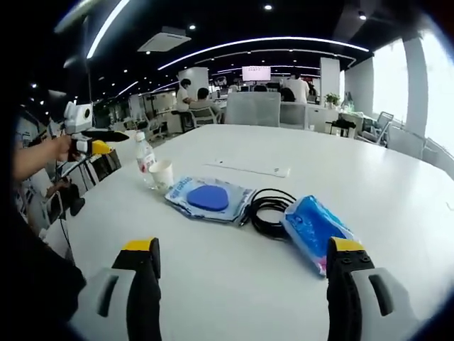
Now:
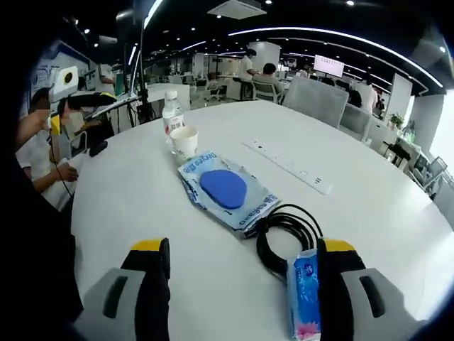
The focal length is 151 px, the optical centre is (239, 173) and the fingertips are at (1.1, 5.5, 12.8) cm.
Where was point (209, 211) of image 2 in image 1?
[206, 217]
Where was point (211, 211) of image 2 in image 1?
[208, 216]
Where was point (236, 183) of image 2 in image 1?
[217, 191]
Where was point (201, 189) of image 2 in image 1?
[191, 205]
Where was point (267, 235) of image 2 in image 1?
[257, 215]
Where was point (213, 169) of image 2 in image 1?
[194, 188]
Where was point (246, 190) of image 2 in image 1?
[227, 193]
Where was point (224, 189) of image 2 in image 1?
[210, 198]
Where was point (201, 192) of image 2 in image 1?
[192, 207]
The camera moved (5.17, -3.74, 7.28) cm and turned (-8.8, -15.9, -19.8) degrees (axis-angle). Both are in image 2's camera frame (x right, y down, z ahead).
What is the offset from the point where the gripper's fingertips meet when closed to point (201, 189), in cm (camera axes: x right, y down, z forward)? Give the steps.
Same point in image 1: (191, 205)
Lens distortion: too large to triangulate
Depth by eye: about 30.6 cm
Right of the camera: about -7.9 cm
Down from the camera: about 3.3 cm
Offset = (right, down, depth) - fingertips = (-7.9, 3.3, 30.6) - (1.1, 5.5, 12.8) = (-9.0, -2.2, 17.8) cm
Between the fingers? no
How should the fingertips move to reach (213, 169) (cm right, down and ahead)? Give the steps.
Same point in image 1: (194, 188)
Lens distortion: too large to triangulate
Depth by eye: about 34.9 cm
Right of the camera = (x - centre x) * depth / focal length = (213 - 239) * 34.9 / 151 = -6.0 cm
Down from the camera = (y - centre y) * depth / focal length = (169 - 173) * 34.9 / 151 = -0.9 cm
Offset = (right, down, depth) - fingertips = (-6.0, -0.9, 34.9) - (1.1, 5.5, 12.8) = (-7.1, -6.4, 22.1) cm
Between the fingers? no
